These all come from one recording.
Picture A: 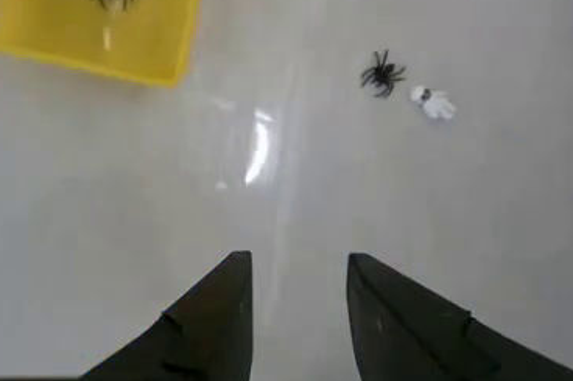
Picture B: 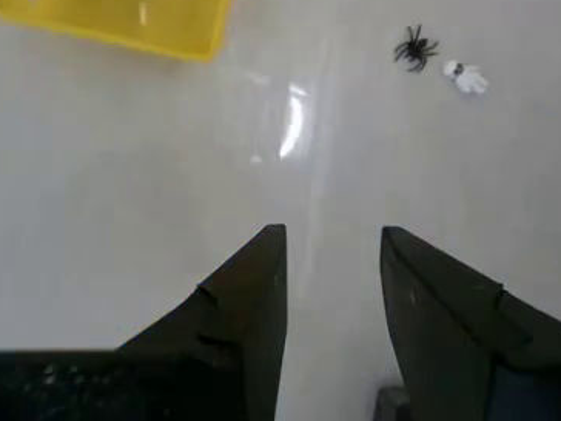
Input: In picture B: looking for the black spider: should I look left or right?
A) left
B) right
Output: B
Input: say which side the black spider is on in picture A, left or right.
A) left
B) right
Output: B
